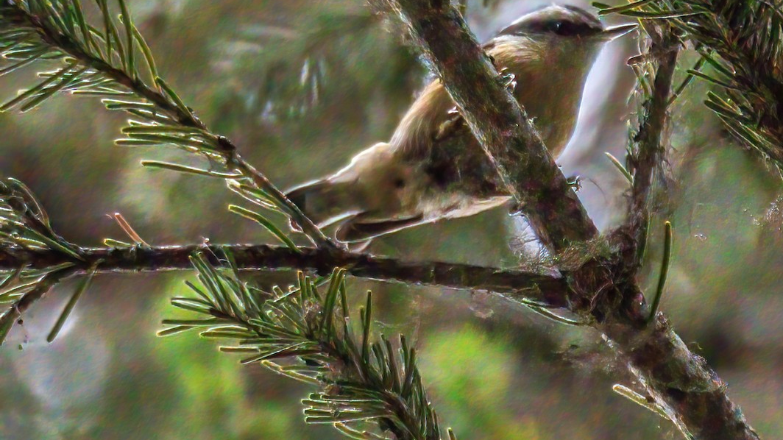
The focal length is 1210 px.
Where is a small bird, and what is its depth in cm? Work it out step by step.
Position in the image: (445, 140)
Opposite edges: (318, 225), (633, 23)
Size in the image = √((633 - 318)² + (225 - 23)²) = 374 px
Actual size ≈ 10.0 cm
Distance from the camera = focal length · actual size / size in the image = 1210 · 10.0 / 374 = 32.4 cm
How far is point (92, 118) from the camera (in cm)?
37.6
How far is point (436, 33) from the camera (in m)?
0.211
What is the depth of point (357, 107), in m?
0.376
